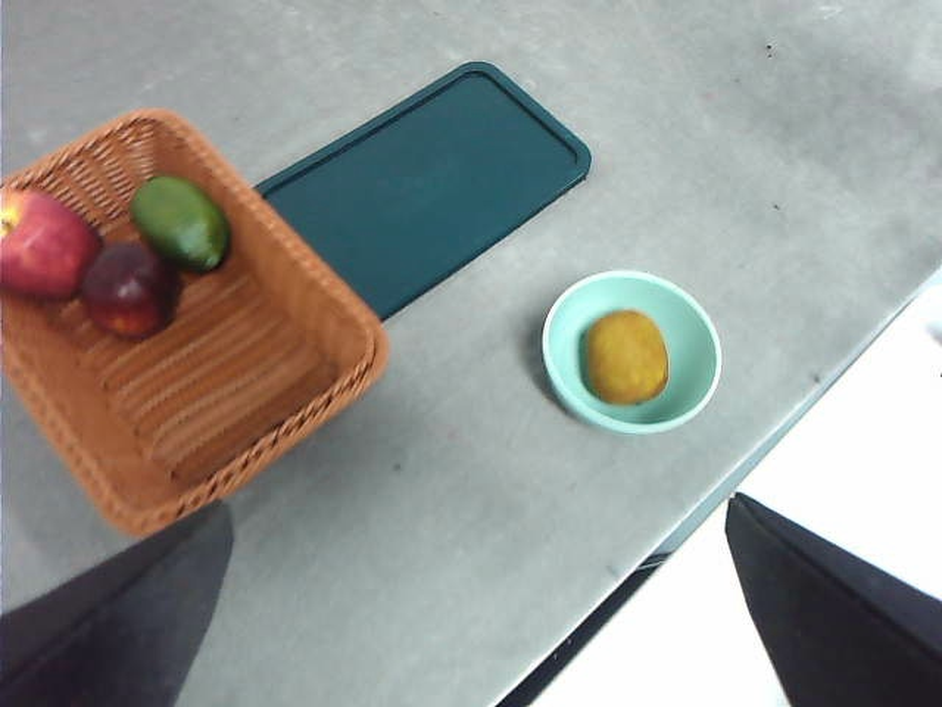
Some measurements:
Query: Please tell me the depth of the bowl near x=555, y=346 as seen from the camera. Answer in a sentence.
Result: From the lens, the bowl near x=555, y=346 is about 48.7 cm away.
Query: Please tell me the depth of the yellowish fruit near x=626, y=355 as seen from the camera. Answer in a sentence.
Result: From the lens, the yellowish fruit near x=626, y=355 is about 46.0 cm away.
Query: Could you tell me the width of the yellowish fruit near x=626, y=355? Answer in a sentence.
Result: The yellowish fruit near x=626, y=355 has a width of 5.8 cm.
